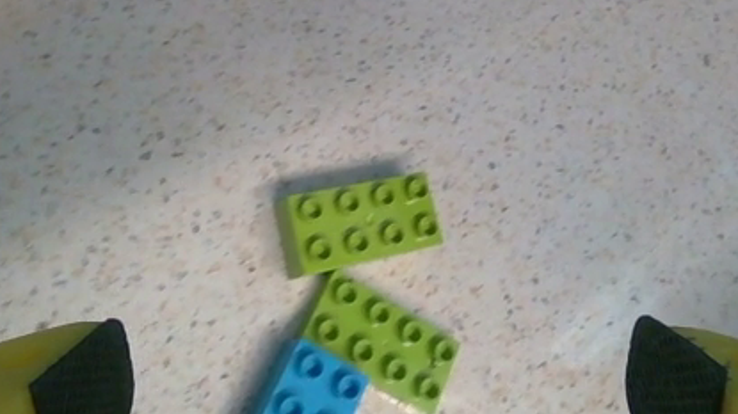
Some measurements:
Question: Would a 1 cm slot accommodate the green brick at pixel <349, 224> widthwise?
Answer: nope

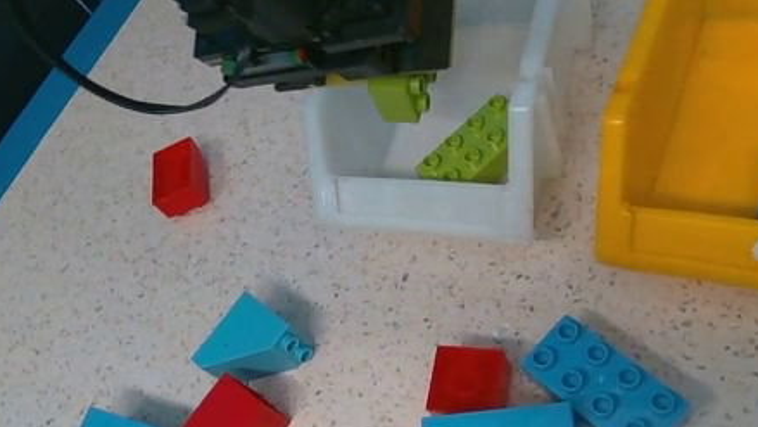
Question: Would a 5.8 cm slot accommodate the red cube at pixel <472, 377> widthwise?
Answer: yep

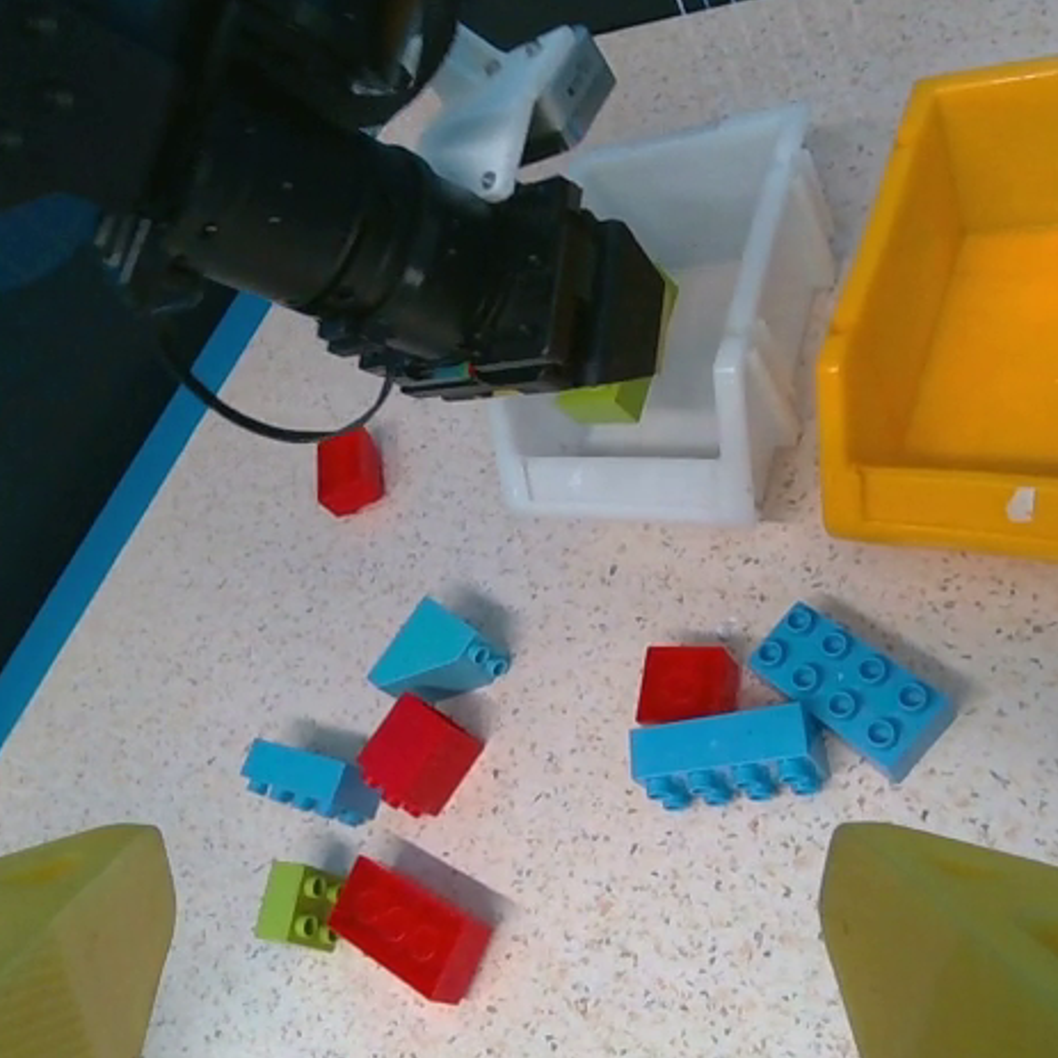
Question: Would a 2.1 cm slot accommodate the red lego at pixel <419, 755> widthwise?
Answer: nope

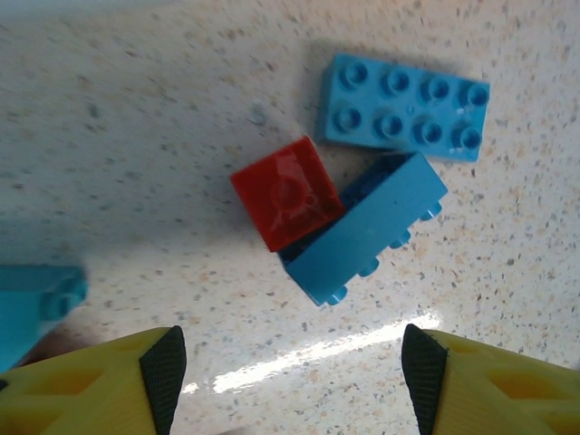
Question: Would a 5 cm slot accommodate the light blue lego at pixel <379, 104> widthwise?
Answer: yep

